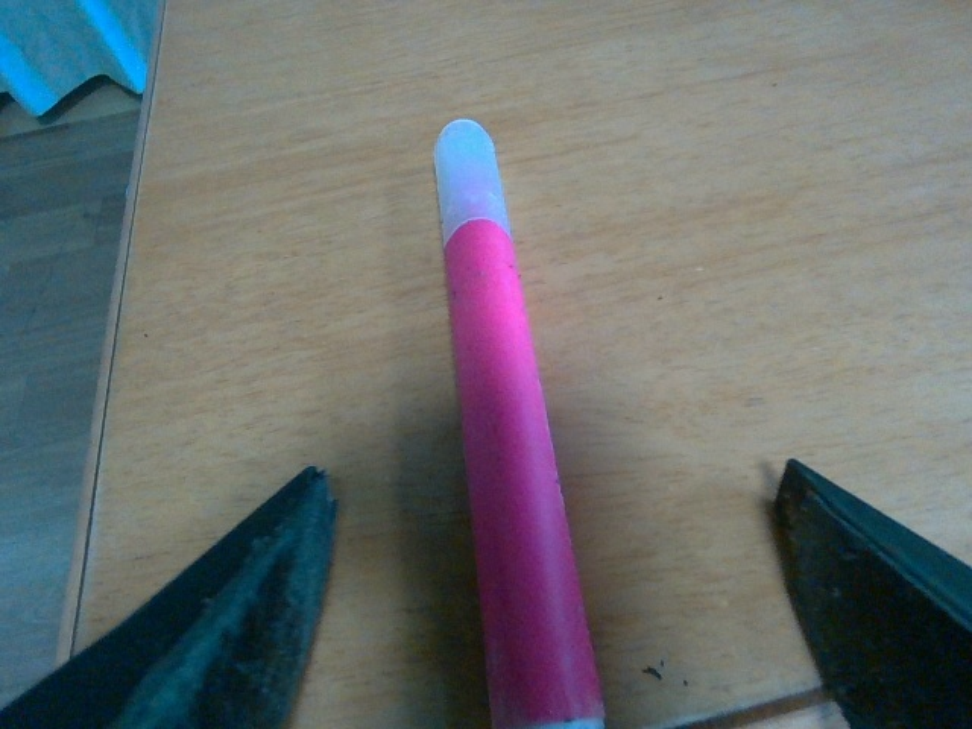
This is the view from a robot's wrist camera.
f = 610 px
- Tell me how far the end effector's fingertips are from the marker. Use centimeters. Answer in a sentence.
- The straight-line distance between the gripper tips and the marker is 3.3cm.
